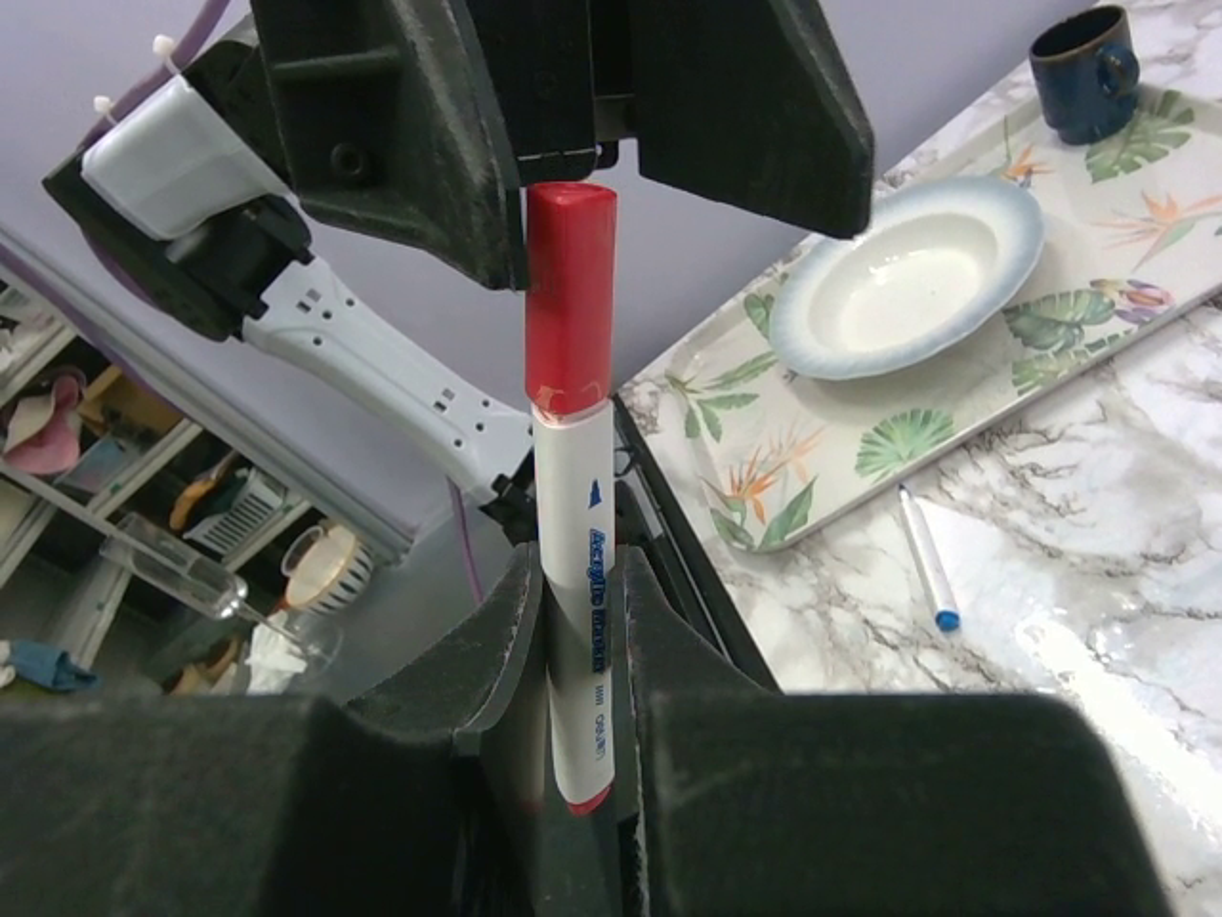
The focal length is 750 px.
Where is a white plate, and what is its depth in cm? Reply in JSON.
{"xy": [871, 304], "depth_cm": 60.3}
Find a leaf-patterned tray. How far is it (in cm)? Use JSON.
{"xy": [791, 449], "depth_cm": 57.9}
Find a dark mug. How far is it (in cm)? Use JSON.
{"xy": [1083, 65], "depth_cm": 54.1}
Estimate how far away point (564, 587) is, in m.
0.122
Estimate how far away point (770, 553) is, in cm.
53.4
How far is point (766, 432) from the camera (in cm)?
61.0
